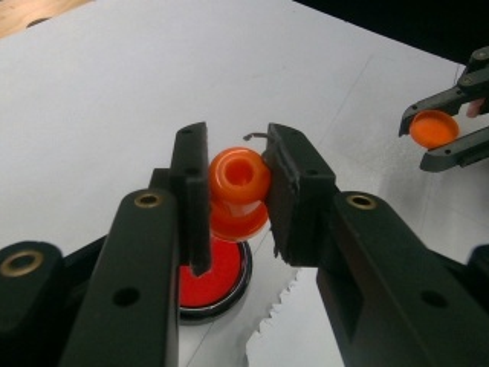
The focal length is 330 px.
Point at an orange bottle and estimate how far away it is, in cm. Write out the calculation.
Position in the image: (239, 172)
Edges: (239, 147), (239, 240)
Span in the image = 240 - 147 = 93 px
Actual span ≈ 3.0 cm
Depth = focal length · actual span / span in the image = 330 · 3.0 / 93 = 10.6 cm
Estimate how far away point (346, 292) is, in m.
0.072
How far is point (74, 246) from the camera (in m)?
0.191
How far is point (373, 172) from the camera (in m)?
0.265
